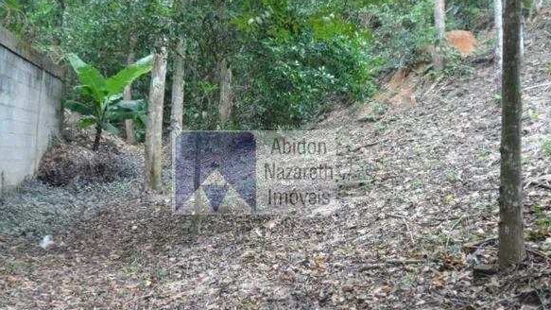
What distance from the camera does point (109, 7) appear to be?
5.93 metres

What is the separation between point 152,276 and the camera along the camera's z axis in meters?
5.23

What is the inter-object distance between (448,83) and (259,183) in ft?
15.9

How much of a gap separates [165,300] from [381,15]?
9106mm

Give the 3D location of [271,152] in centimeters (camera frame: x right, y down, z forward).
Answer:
(-8, -4, 958)

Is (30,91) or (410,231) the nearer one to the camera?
(410,231)

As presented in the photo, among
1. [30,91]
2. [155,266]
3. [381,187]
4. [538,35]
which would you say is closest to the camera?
[155,266]

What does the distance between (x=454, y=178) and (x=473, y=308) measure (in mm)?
2834

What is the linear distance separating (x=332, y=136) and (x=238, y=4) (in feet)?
17.2

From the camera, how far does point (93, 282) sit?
5142 millimetres

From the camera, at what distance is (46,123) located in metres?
9.60

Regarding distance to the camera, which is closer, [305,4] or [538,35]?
[305,4]

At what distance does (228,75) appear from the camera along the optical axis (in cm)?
693

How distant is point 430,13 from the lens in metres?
11.8

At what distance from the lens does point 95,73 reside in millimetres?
9494

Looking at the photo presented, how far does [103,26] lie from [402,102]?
655 cm

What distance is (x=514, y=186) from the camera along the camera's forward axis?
334cm

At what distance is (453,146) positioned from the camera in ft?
24.3

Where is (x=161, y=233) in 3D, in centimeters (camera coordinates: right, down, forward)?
(-152, 105, 676)

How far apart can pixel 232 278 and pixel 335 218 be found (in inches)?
64.6

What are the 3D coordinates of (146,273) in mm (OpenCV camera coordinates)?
(-1361, 1246, 5338)

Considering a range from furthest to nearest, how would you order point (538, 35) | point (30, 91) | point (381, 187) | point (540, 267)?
point (538, 35), point (30, 91), point (381, 187), point (540, 267)

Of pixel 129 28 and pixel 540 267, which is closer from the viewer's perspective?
pixel 540 267
